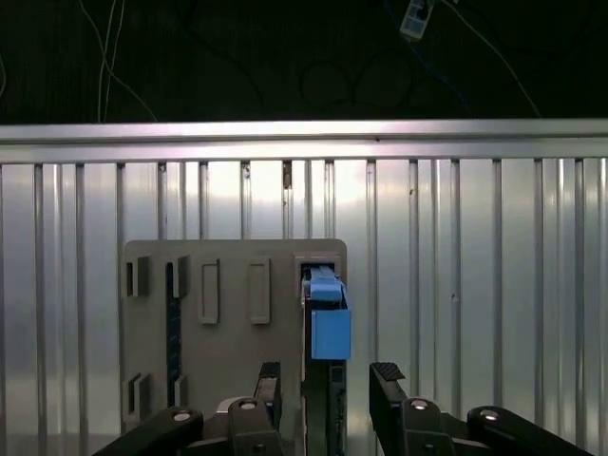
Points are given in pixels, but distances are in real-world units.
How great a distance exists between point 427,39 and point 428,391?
3.739 feet

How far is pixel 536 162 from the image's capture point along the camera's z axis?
35.9 centimetres

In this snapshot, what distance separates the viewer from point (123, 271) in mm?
329

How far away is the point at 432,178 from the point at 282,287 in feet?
0.577

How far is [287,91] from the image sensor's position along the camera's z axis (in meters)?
1.167

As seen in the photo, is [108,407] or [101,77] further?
[101,77]

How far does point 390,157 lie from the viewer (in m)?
0.358

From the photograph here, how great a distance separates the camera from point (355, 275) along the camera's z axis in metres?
0.357

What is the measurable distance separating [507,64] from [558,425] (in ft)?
3.785

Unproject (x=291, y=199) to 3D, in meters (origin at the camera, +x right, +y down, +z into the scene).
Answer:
(-0.011, -0.033, 0.362)

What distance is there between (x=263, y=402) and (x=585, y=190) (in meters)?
0.383

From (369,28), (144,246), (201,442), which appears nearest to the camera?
(201,442)

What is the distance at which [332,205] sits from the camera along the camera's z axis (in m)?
0.359

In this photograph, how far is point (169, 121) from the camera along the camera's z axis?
117.6 centimetres

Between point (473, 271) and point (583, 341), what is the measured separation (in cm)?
12.6

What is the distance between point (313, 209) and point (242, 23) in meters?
1.052

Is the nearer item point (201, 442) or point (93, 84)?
point (201, 442)

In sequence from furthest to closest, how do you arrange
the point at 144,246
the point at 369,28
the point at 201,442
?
the point at 369,28 > the point at 144,246 > the point at 201,442

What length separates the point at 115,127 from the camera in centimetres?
35.6

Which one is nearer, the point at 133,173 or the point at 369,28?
the point at 133,173

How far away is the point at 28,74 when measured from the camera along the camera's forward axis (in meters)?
1.204

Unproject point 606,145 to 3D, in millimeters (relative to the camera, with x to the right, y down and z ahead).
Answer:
(290, -84, 355)

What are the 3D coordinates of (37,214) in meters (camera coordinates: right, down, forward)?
(-0.256, -0.019, 0.360)
